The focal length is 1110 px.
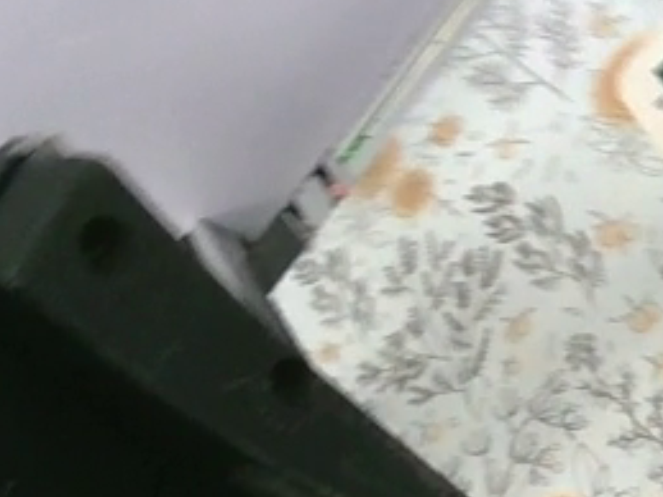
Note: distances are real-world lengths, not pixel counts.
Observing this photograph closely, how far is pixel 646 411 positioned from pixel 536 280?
0.10 metres

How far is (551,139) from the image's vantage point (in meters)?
0.55

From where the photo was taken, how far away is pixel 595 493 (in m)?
0.46

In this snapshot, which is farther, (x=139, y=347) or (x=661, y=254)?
(x=661, y=254)

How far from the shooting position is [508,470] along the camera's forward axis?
49.8 centimetres

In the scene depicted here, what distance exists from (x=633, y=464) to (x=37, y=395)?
0.35 metres

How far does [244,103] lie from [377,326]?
0.19 m

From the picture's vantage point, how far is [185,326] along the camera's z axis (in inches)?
5.98

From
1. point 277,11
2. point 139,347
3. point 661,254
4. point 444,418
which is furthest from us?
point 277,11

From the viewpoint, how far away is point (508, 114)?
58.0cm

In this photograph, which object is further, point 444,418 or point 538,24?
point 538,24

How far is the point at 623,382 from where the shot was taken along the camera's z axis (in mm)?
470

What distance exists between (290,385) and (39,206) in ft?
0.14

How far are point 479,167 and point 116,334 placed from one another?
45.1cm

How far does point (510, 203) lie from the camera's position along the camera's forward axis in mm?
556

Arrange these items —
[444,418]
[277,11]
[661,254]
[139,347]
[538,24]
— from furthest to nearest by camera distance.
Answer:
[277,11] → [538,24] → [444,418] → [661,254] → [139,347]

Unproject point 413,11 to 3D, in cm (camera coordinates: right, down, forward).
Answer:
(5.4, -14.6, 71.9)

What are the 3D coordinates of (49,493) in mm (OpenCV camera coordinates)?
(-37, 33, 152)

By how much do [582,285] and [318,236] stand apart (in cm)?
19.7

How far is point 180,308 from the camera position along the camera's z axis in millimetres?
152

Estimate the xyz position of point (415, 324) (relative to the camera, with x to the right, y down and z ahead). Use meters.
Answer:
(0.045, 0.039, 0.574)

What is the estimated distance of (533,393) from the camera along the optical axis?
0.50 meters

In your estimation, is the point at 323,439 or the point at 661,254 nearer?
the point at 323,439
